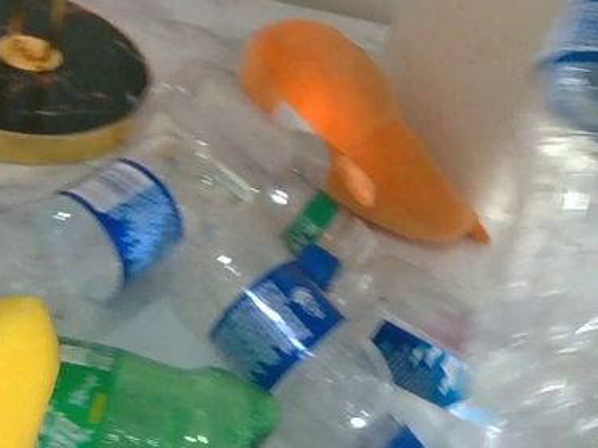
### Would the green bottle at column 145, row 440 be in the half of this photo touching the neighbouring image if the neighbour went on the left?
Yes.

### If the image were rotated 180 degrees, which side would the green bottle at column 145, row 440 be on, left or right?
Right.

